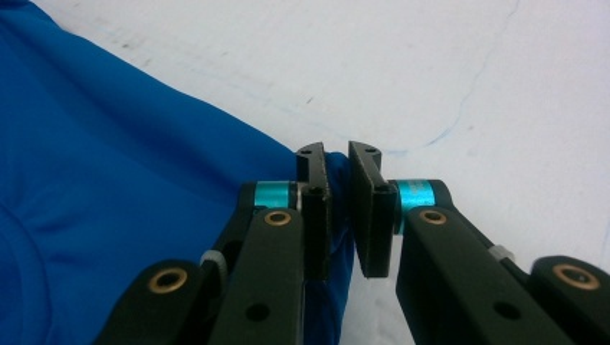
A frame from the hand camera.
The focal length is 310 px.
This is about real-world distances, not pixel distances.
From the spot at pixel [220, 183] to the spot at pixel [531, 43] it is 0.20 meters.
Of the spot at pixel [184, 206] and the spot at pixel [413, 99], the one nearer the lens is the spot at pixel [184, 206].
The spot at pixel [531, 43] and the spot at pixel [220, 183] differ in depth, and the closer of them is the spot at pixel [220, 183].
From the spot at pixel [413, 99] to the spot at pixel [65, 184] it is 0.19 meters.
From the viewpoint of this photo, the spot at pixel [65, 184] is 0.17 meters away.
